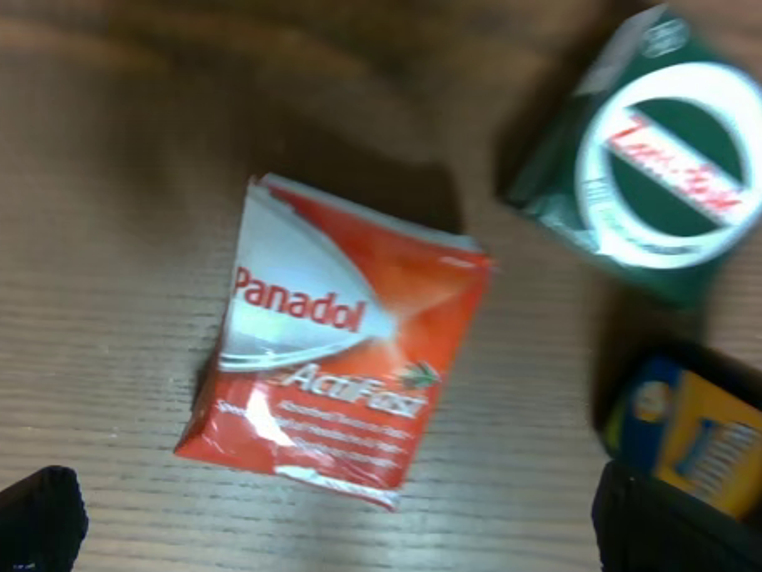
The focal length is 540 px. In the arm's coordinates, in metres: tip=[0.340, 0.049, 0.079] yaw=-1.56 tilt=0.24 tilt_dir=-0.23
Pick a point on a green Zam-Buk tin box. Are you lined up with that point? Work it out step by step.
Green Zam-Buk tin box: pixel (664, 157)
Spot straight below the gripper: (308, 377)
Gap right in the picture ≈ 0.100 m
Gap up in the picture ≈ 0.060 m
Picture right, in the arm's axes = (cos(yaw), sin(yaw)) = (cos(-1.56), sin(-1.56)) = (0.011, -1.000)
Picture up, in the arm's axes = (-sin(yaw), cos(yaw)) = (1.000, 0.011)
Move = gap right × picture right + gap up × picture up = 0.100 × (0.011, -1.000) + 0.060 × (1.000, 0.011) = (0.061, -0.099) m
Goal = tip + move = (0.340, 0.049) + (0.061, -0.099) = (0.401, -0.050) m
Length of the move = √(0.061² + (-0.099)²) = 0.116 m
Lined up (within 0.02 m)? 0.116 ≥ 0.02, so no
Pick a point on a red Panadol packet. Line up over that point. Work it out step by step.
Red Panadol packet: pixel (357, 292)
Spot straight below the gripper: (308, 377)
Gap right in the picture ≈ 0.013 m
Gap up in the picture ≈ 0.023 m
Picture right, in the arm's axes = (cos(yaw), sin(yaw)) = (cos(-1.56), sin(-1.56)) = (0.011, -1.000)
Picture up, in the arm's axes = (-sin(yaw), cos(yaw)) = (1.000, 0.011)
Move = gap right × picture right + gap up × picture up = 0.013 × (0.011, -1.000) + 0.023 × (1.000, 0.011) = (0.023, -0.013) m
Goal = tip + move = (0.340, 0.049) + (0.023, -0.013) = (0.363, 0.036) m
Length of the move = √(0.023² + (-0.013)²) = 0.026 m
Lined up before moving (within 0.02 m)? 0.026 ≥ 0.02, so no
